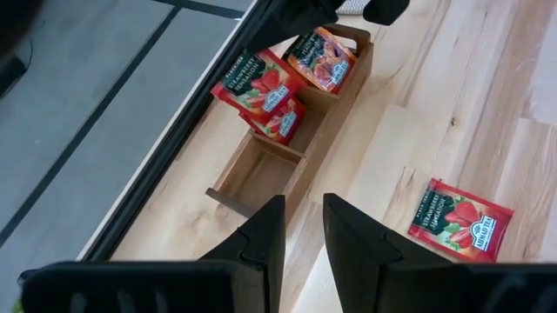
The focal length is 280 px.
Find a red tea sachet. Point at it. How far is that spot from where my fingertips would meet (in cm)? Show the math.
Where the fingertips would meet: at (306, 208), depth ≈ 11.0 cm
Red tea sachet: at (459, 223), depth ≈ 27.0 cm
Ahead = object depth - fingertip depth = 27.0 - 11.0 = 16.0 cm
Right of the fingertips ≈ 16.3 cm
Down from the fingertips ≈ 4.2 cm
Total distance = √(ahead² + right² + down²) = √(16.0² + 16.3² + 4.2²) = 23.2 cm
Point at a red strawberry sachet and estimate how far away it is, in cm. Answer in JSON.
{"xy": [279, 129], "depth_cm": 32.4}
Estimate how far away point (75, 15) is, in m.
2.206
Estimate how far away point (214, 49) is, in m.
1.678
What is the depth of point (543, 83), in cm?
30.7
